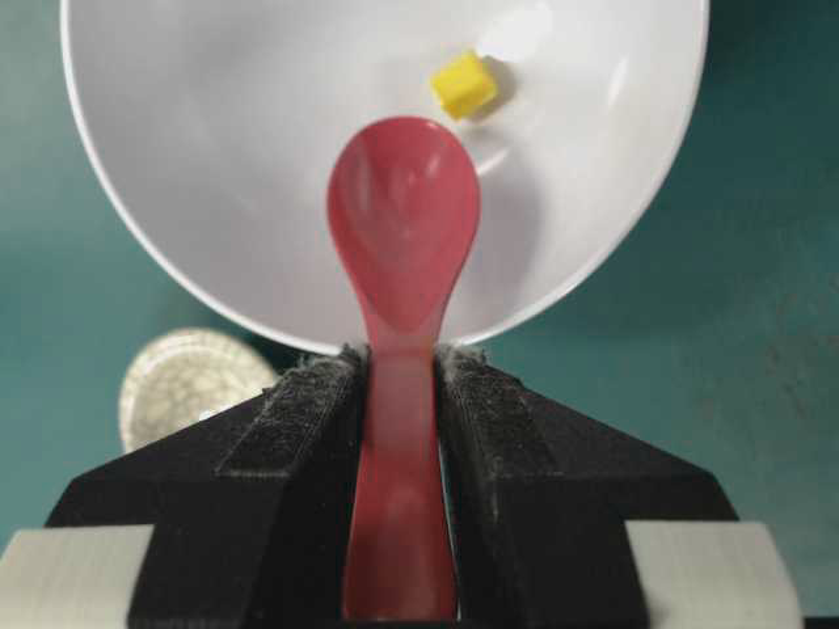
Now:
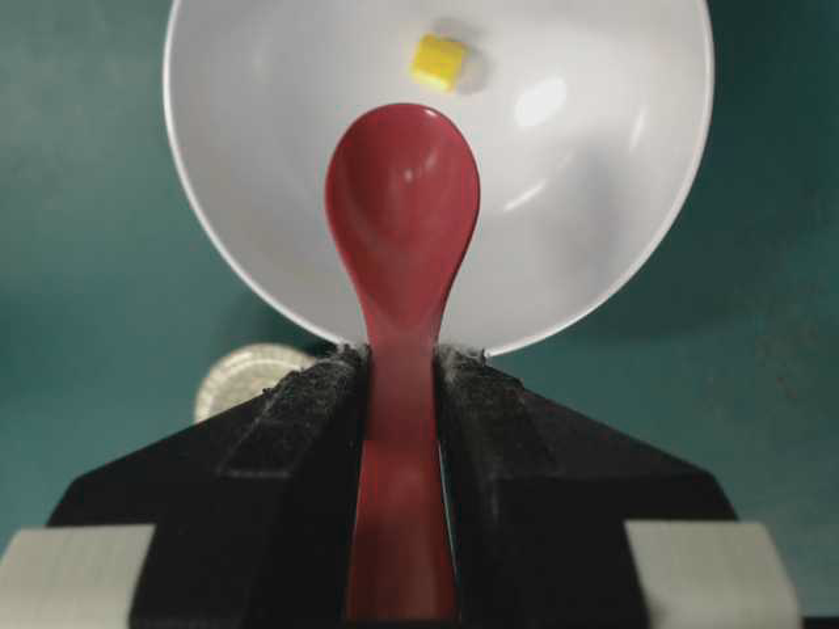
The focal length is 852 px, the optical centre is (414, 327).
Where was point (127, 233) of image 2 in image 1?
[57, 202]
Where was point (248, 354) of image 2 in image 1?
[175, 341]
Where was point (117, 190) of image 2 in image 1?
[45, 153]
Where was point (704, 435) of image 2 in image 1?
[699, 448]
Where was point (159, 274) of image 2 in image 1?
[91, 248]
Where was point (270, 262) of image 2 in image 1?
[181, 232]
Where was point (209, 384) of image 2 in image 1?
[134, 373]
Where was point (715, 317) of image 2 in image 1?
[713, 311]
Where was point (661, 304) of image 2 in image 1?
[650, 294]
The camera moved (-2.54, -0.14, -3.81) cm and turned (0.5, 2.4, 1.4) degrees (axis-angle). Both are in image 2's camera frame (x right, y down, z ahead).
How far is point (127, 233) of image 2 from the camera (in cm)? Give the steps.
Same point in image 1: (57, 202)
Lens distortion: small
With the camera's turn undone = (57, 202) rotated by (-0.5, -2.4, -1.4) degrees = (12, 217)
Parallax in x = 12 − 127 = -115 px
Pixels from centre = 12 − 414 = -402 px
Depth = (focal length × move right − pixels from centre × move ahead) / parallax = (852 × (-2.54) − (-402) × (-3.81)) / (-115) = (-2164.08 − 1531.62) / (-115) = -3695.7 / (-115) = 32.1 cm
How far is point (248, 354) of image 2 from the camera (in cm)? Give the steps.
Same point in image 1: (175, 341)
Lens distortion: small
With the camera's turn undone = (175, 341) rotated by (-0.5, -2.4, -1.4) degrees = (136, 355)
Parallax in x = 136 − 248 = -112 px
Pixels from centre = 136 − 414 = -278 px
Depth = (focal length × move right − pixels from centre × move ahead) / parallax = (852 × (-2.54) − (-278) × (-3.81)) / (-112) = (-2164.08 − 1059.18) / (-112) = -3223.26 / (-112) = 28.8 cm
